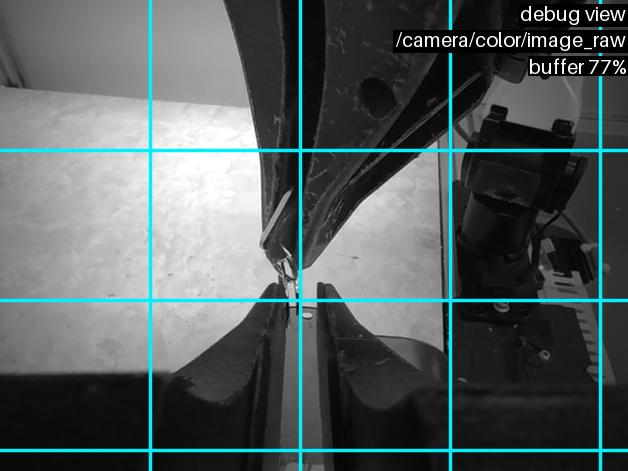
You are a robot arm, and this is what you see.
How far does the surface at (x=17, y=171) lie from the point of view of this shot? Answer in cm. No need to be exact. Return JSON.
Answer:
{"result_cm": 57}
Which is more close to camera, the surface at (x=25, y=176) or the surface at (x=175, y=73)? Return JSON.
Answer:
{"result": "surface at (x=25, y=176)"}
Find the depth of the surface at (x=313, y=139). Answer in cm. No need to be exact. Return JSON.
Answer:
{"result_cm": 11}
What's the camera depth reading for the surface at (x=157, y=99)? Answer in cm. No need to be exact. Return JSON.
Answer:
{"result_cm": 76}
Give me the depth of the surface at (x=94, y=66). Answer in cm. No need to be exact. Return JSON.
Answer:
{"result_cm": 75}
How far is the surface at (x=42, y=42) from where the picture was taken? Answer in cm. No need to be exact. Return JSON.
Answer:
{"result_cm": 74}
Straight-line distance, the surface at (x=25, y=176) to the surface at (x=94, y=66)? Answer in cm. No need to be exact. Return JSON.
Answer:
{"result_cm": 28}
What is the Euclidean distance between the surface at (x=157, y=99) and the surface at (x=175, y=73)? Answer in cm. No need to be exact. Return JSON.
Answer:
{"result_cm": 6}
